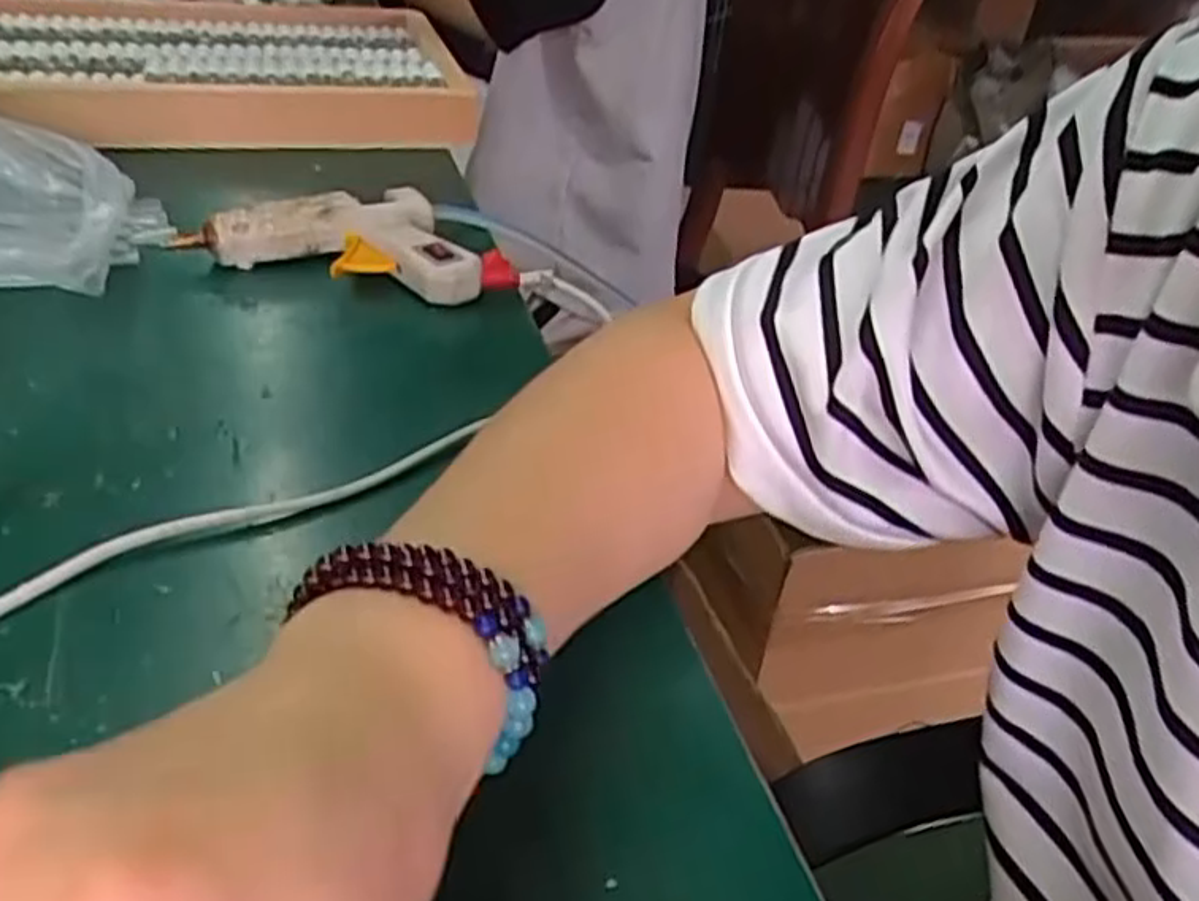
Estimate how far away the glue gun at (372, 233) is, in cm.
52.4
